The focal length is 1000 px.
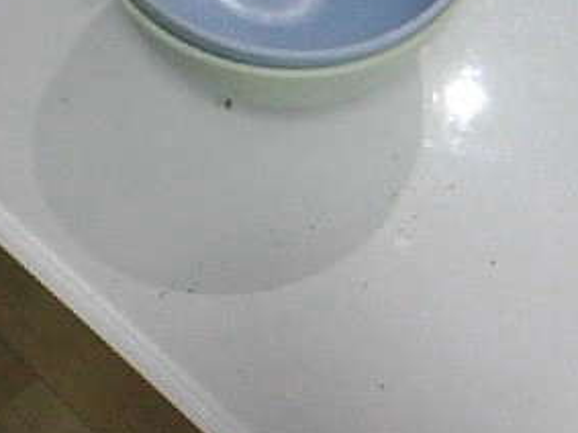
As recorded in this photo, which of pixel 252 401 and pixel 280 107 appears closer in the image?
pixel 252 401

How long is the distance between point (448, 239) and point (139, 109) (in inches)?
4.85

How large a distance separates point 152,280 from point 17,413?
82.3 cm

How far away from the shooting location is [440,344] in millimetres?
341

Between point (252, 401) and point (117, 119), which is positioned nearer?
point (252, 401)

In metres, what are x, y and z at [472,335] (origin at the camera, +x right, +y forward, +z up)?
(0.063, 0.343, -0.041)

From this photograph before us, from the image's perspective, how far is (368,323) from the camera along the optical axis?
0.34m

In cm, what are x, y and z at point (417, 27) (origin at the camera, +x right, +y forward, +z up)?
(4.1, 31.9, 6.0)

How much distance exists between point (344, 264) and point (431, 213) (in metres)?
0.04

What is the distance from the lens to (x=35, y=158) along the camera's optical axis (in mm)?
366

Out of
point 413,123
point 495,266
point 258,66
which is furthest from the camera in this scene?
point 413,123

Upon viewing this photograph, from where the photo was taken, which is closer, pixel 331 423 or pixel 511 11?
pixel 331 423

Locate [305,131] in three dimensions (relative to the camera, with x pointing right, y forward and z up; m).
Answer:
(0.006, 0.375, 0.031)

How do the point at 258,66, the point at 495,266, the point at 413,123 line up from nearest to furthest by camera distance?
the point at 258,66 < the point at 495,266 < the point at 413,123

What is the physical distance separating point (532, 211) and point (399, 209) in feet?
0.16

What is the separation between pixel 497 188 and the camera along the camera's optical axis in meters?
0.37

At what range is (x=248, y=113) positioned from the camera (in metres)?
0.38

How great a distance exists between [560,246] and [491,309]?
37 mm

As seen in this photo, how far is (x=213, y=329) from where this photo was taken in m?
0.34

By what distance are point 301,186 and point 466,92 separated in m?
0.08

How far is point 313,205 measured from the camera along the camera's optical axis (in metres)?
0.36

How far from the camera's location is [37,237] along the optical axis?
353 millimetres

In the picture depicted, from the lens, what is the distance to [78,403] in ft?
3.66
